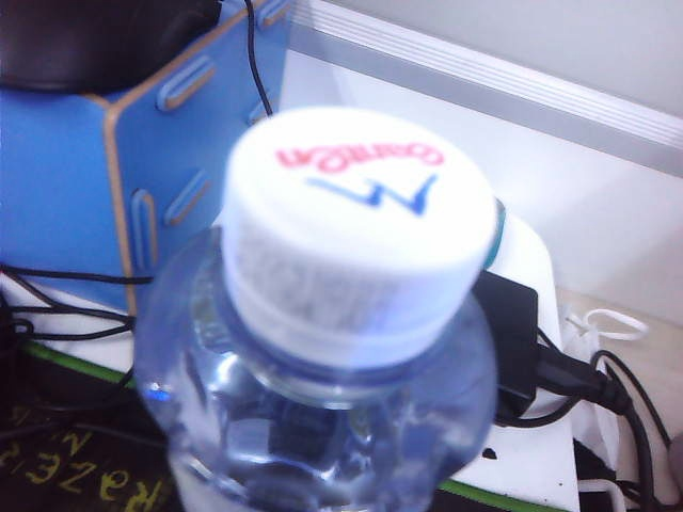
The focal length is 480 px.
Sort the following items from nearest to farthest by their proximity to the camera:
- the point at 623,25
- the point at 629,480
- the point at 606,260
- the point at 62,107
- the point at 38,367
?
the point at 62,107 → the point at 38,367 → the point at 629,480 → the point at 623,25 → the point at 606,260

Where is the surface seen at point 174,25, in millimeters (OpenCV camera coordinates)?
(-71, -94, 200)

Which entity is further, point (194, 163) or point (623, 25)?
point (623, 25)

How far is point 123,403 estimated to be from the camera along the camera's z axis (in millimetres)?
215

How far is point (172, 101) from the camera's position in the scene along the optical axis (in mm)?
196

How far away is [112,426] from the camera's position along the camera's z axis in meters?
0.21

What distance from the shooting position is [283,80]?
1.184ft

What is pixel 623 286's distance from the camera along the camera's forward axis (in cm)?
40.4

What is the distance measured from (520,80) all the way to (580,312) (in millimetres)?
184

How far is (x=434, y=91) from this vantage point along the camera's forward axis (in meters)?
0.34

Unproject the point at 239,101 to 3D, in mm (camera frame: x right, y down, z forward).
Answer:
(-60, -85, 272)

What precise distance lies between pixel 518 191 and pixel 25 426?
1.117 ft

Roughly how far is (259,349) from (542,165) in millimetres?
312

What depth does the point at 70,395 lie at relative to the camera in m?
0.21

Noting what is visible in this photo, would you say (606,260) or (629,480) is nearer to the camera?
(629,480)

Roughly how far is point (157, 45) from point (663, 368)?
407 mm

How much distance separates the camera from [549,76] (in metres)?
0.33
